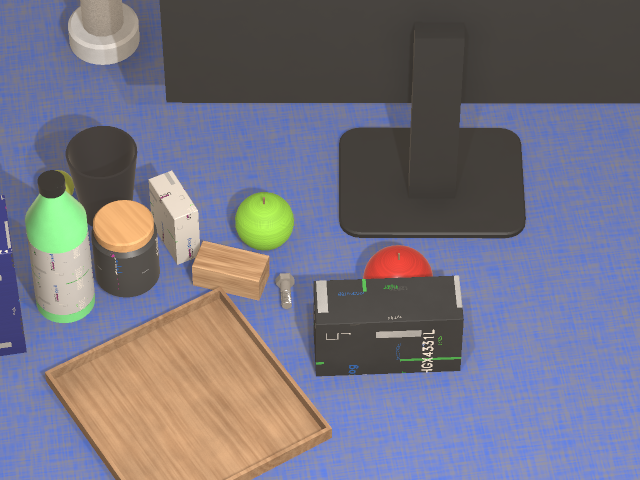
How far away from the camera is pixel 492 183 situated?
10.112 feet

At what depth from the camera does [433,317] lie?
2.843 metres

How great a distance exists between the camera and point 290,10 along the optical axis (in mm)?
2865

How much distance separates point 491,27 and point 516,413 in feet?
1.413

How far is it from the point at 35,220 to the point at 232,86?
285mm

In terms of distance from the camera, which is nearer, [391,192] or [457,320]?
[457,320]

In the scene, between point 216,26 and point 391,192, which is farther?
point 391,192

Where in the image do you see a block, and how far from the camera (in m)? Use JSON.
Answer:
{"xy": [231, 270], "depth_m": 2.963}

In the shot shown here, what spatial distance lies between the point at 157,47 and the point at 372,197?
1.214ft

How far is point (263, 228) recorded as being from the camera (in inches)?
117.44

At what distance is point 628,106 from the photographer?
317.6 centimetres

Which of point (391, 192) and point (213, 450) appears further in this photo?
point (391, 192)

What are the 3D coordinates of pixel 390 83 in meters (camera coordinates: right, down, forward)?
(0.080, -0.179, 2.954)

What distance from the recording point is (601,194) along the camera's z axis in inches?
121.43

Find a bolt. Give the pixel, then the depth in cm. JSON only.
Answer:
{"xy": [285, 288], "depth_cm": 297.3}

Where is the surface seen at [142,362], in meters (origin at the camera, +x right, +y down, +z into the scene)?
(-0.200, 0.138, 2.920)

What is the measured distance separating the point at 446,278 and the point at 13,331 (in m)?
0.488

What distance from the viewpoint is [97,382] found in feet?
9.519

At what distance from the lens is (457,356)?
2893 mm
